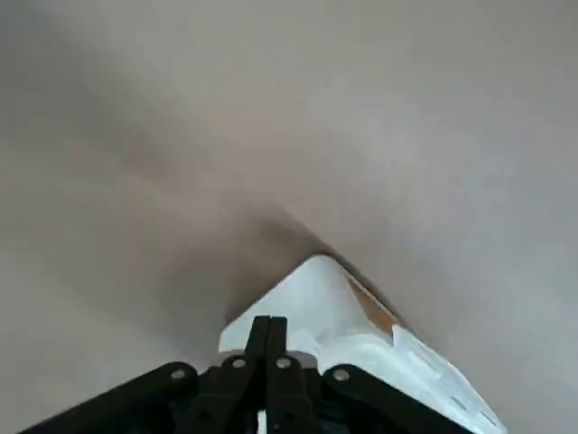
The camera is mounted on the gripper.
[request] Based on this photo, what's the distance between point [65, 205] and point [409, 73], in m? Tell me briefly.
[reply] In the real scene, point [65, 205] and point [409, 73] are separated by 0.268 m, point to point.
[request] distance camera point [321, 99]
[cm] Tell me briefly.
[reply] From where the picture was taken, point [321, 99] is about 24.8 cm away.
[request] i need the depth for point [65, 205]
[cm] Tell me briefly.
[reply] Point [65, 205] lies at roughly 25.8 cm from the camera.
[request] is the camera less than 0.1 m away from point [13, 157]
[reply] no
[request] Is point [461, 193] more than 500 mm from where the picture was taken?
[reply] no
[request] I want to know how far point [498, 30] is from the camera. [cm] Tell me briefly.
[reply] Measured from the camera, point [498, 30] is 24.1 cm away.
